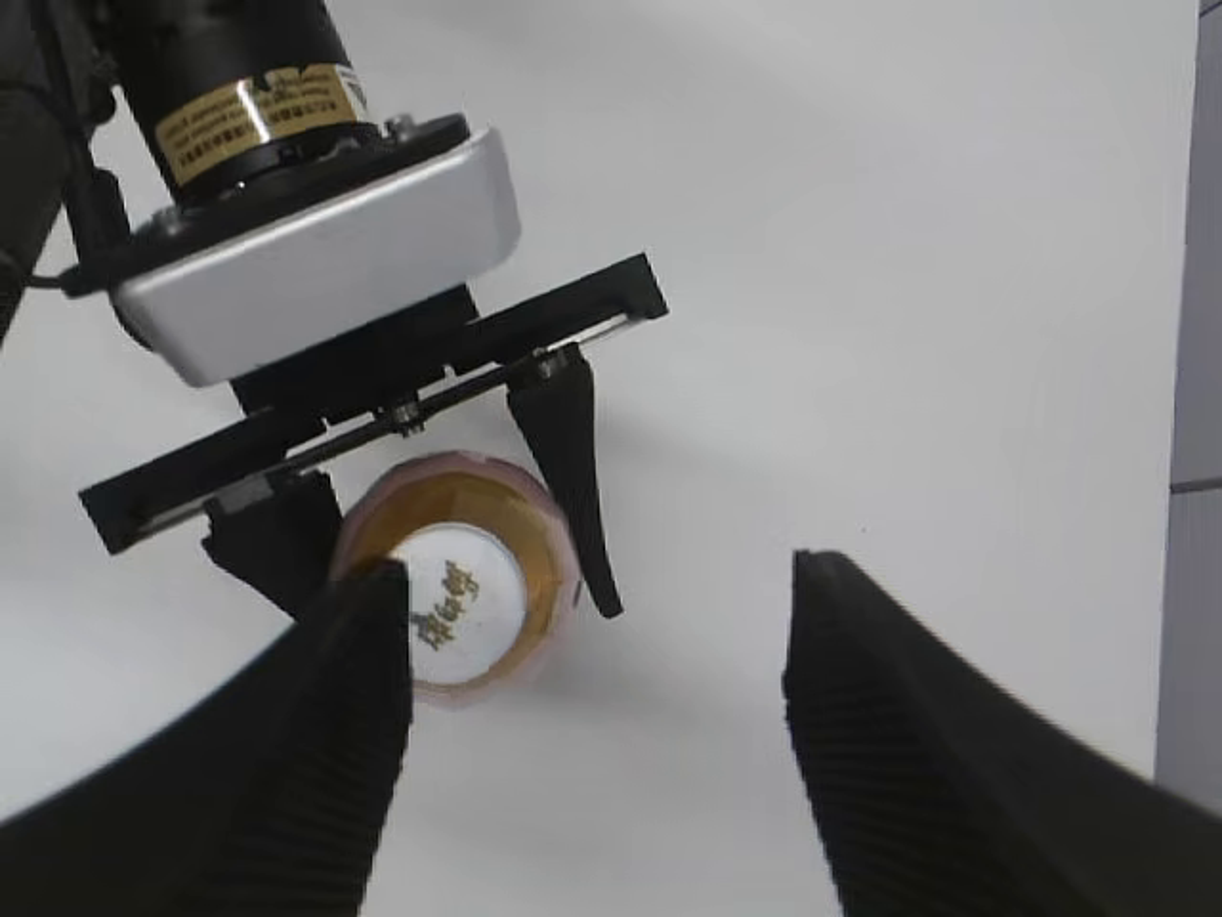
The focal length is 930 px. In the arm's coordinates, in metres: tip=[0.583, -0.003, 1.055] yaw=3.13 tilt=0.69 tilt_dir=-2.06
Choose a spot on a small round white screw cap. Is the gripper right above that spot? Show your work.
Small round white screw cap: at (459, 608)
Spot straight below the gripper: (488, 613)
Offset right in the picture ≈ -0.005 m
Offset up in the picture ≈ 0.001 m
Picture right, in the arm's axes = (cos(yaw), sin(yaw)) = (cos(3.13), sin(3.13)) = (-1.000, 0.012)
Picture up, in the arm's axes = (-sin(yaw), cos(yaw)) = (-0.012, -1.000)
Move = offset right * picture right + offset up * picture up = -0.005 * (-1.000, 0.012) + 0.001 * (-0.012, -1.000) = (0.005, -0.001) m
Goal = tip + move = (0.583, -0.003) + (0.005, -0.001) = (0.588, -0.004) m
Length of the move = sqrt(0.005^2 + (-0.001)^2) = 0.005 m
Lined up (within 0.02 m)? 0.005 < 0.02, so yes
